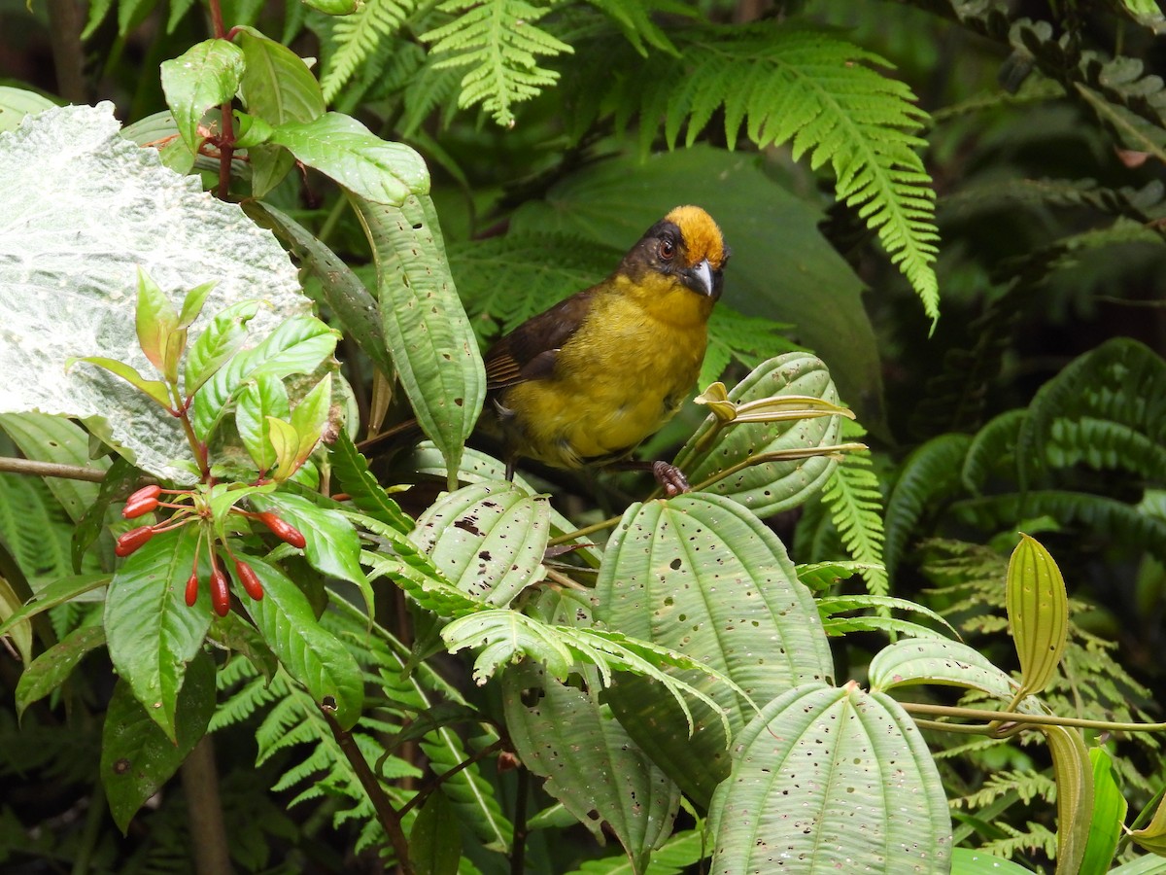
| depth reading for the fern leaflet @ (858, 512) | 815 mm |
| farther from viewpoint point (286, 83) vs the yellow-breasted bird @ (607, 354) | the yellow-breasted bird @ (607, 354) |
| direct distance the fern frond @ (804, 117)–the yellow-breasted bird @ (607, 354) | 152 mm |
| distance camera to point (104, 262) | 612 mm |
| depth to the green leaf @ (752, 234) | 982 mm |
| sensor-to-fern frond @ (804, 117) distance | 868 mm |
